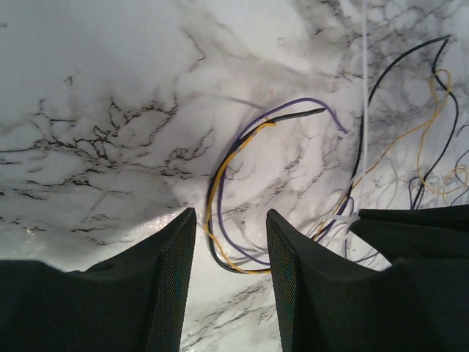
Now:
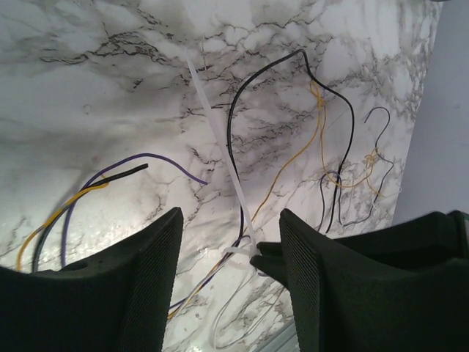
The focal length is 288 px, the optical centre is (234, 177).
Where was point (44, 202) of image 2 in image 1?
[228, 119]
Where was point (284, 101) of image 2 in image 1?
[406, 91]
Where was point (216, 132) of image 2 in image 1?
[354, 101]
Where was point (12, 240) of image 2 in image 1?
[198, 147]
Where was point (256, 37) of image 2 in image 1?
[405, 18]
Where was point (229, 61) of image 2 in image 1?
[381, 35]
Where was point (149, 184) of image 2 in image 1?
[297, 133]
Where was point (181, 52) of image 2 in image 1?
[353, 13]
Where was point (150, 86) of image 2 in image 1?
[325, 37]
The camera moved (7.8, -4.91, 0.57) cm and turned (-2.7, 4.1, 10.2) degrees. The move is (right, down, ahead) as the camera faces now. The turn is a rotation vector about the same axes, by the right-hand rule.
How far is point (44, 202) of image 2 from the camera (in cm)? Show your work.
Match in image 1: (228, 119)
Lens distortion: small
With the camera's turn undone = (228, 119) rotated by (2.7, -4.1, -10.2) degrees = (196, 108)
Shift in x = 196 - 44 = 152 px
Pixels from centre = 196 - 234 = -38 px
Depth = (focal length · move right - pixels from centre · move ahead) / shift = (288 · 7.8 - (-38) · 0.57) / 152 = (2246.4 - (-21.66)) / 152 = 2268.06 / 152 = 14.9 cm
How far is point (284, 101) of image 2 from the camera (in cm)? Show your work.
Match in image 1: (406, 91)
Lens distortion: small
With the camera's turn undone = (406, 91) rotated by (2.7, -4.1, -10.2) degrees = (363, 53)
Shift in x = 363 - 284 = 79 px
Pixels from centre = 363 - 234 = 129 px
Depth = (focal length · move right - pixels from centre · move ahead) / shift = (288 · 7.8 - 129 · 0.57) / 79 = (2246.4 - 73.53) / 79 = 2172.87 / 79 = 27.5 cm
